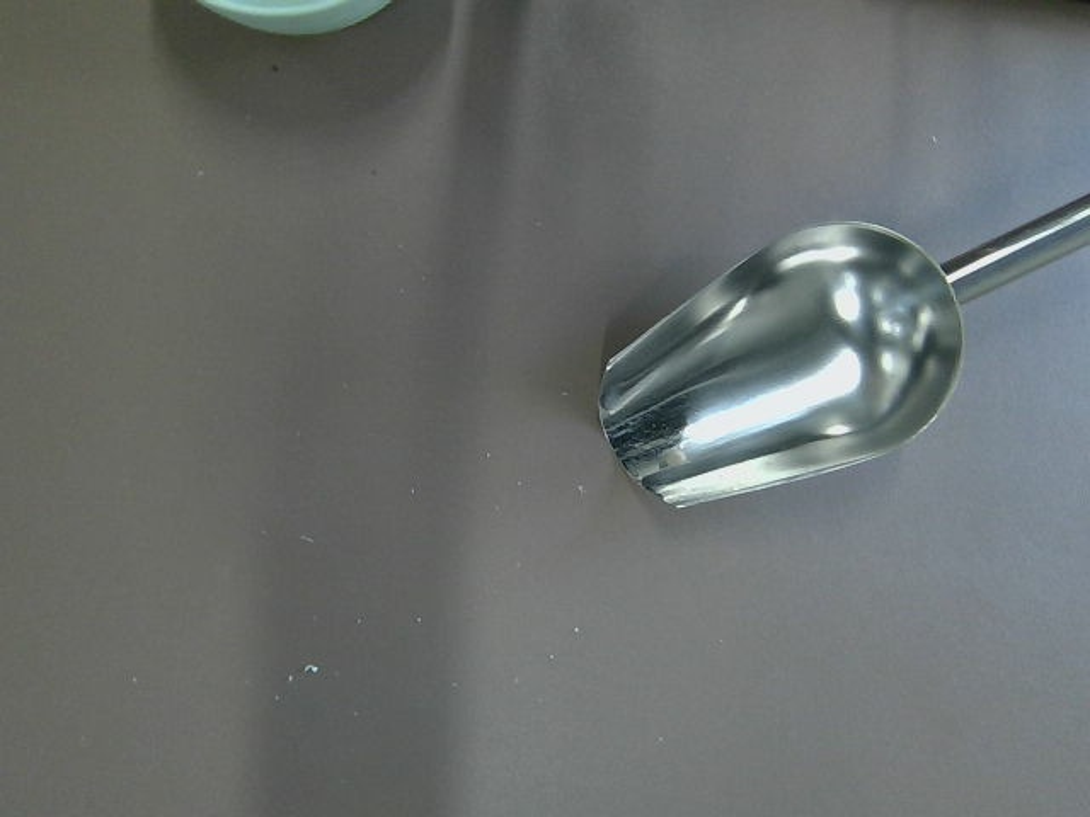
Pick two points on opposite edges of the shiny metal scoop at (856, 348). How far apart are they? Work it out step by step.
Physical size ~ 9.5 cm
Edges: (822, 227), (885, 450)
Size in the image = sqrt((885 - 822)**2 + (450 - 227)**2) = 232 px
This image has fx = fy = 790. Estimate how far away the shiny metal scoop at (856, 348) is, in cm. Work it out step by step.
Distance from the camera = focal length * physical size / size in the image = 790 * 9.5 / 232 = 32.3 cm
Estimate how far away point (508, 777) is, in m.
0.351
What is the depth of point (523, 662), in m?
0.352
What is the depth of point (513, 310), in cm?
35.6
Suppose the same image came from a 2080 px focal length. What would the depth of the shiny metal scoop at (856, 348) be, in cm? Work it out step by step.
Distance from the camera = focal length * physical size / size in the image = 2080 * 9.5 / 232 = 85.2 cm
